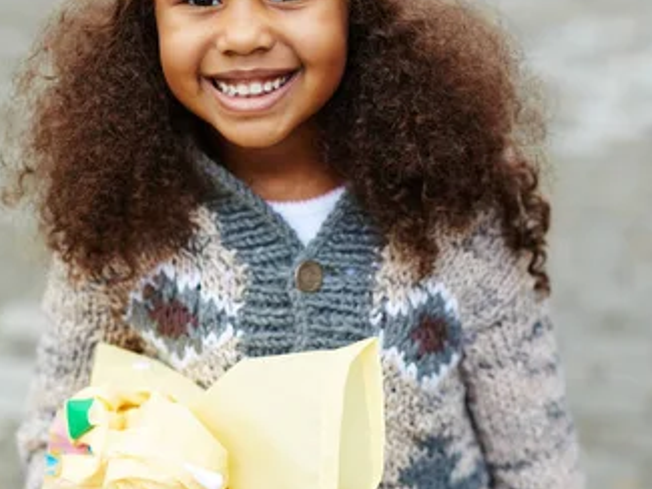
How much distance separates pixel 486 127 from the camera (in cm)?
196

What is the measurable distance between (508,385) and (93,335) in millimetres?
537

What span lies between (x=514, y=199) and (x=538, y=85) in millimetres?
210

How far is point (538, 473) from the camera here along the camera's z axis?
6.70ft

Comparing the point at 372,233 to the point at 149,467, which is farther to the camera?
the point at 372,233

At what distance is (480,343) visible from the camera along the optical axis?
6.53ft

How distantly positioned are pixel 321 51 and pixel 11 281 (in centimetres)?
329

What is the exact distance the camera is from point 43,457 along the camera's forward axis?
78.9 inches

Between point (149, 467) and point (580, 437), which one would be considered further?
point (580, 437)

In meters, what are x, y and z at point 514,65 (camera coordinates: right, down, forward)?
(0.25, -0.23, 2.04)

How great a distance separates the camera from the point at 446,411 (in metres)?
1.97

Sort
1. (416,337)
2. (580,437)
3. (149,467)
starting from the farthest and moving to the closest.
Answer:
(580,437)
(416,337)
(149,467)

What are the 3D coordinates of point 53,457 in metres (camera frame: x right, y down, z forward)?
(-0.31, 0.24, 1.75)

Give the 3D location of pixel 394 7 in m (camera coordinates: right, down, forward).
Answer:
(0.08, -0.29, 1.88)

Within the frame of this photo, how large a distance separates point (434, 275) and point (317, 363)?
294mm

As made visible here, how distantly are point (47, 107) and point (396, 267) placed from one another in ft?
1.64

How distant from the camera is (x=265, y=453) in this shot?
167 centimetres

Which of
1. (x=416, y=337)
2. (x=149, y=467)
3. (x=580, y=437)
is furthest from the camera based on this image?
(x=580, y=437)

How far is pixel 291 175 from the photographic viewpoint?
1.96 m

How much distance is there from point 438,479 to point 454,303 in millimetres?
227

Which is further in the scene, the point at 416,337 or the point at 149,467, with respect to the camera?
the point at 416,337

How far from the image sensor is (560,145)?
578 centimetres

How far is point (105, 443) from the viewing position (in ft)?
5.48
